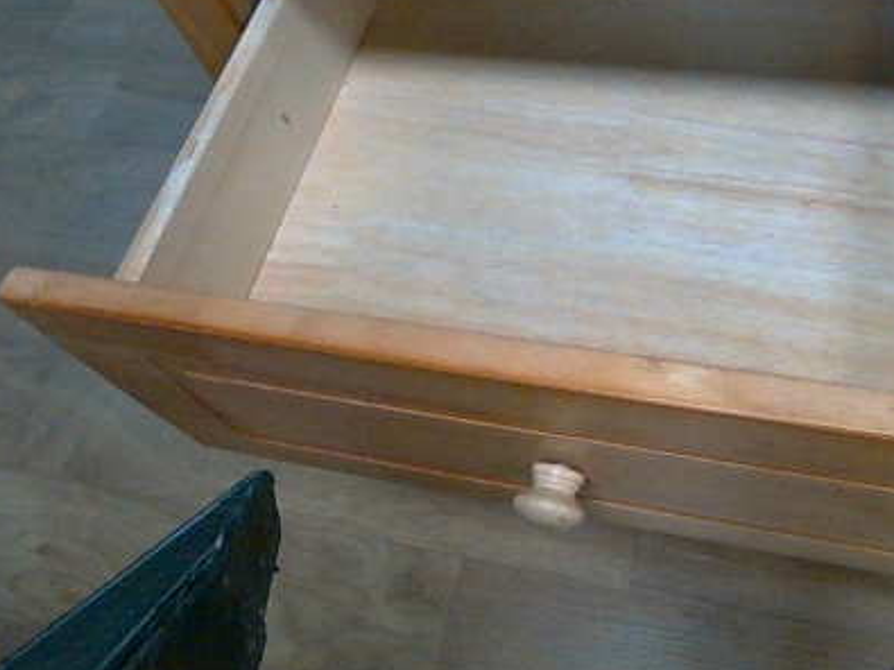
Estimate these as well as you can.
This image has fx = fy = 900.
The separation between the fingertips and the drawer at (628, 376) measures 144 mm.
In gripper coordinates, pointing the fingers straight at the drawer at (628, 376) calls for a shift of 11 mm right and 73 mm down.
